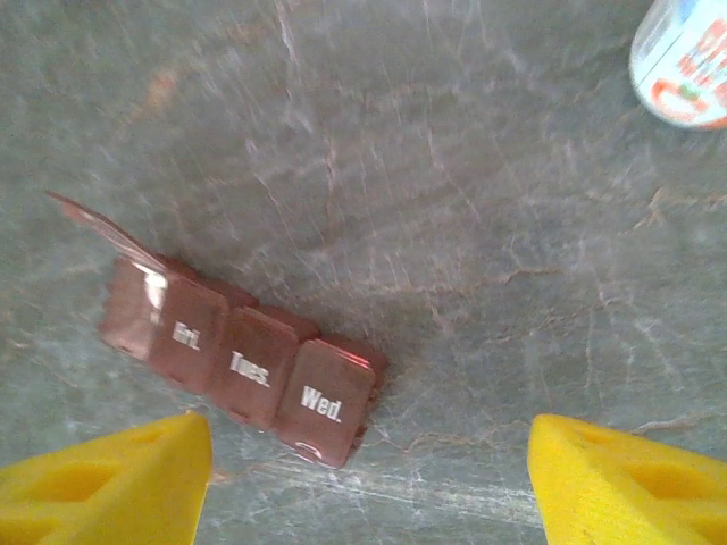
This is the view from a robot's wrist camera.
[request] Euclidean distance, fingertips → the white bottle at pixel (685, 61)? Answer in cm.
[reply] 11
